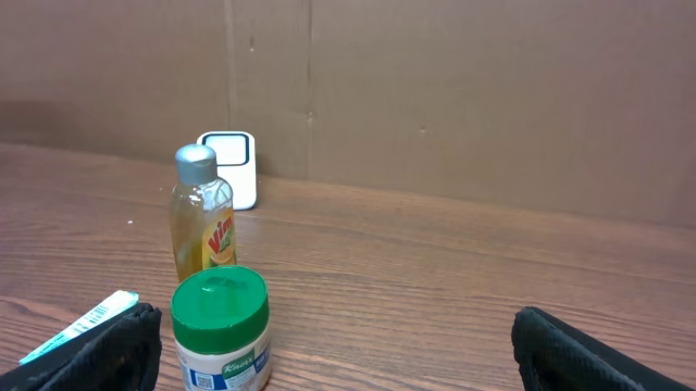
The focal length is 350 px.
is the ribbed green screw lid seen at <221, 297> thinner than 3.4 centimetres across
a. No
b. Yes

a

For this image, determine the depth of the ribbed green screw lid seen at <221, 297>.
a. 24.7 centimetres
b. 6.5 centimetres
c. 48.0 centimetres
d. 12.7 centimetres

a

